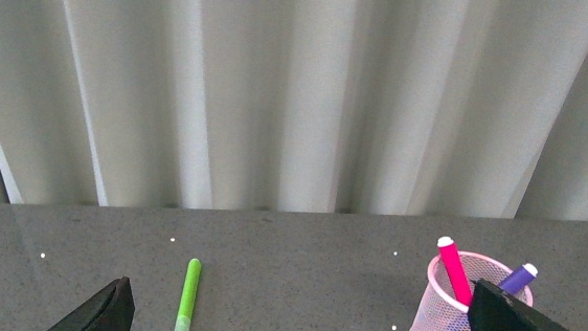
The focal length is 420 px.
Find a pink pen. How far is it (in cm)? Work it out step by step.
Location: (446, 244)
Edge pixels: (443, 236), (466, 305)
Size in the image = √((466 - 443)² + (305 - 236)²) = 73 px
Real size ≈ 6.2 cm
Distance from the camera = focal length × real size / size in the image = 420 × 6.2 / 73 = 35.7 cm
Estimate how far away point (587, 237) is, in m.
0.64
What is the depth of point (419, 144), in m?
0.58
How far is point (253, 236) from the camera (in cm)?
59.7
